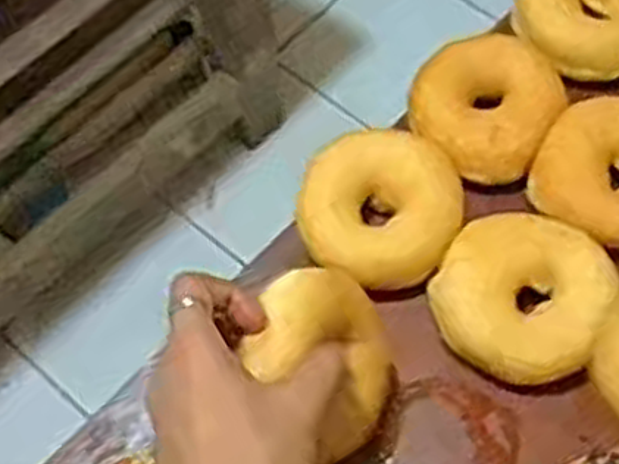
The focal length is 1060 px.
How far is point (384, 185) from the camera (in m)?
0.59
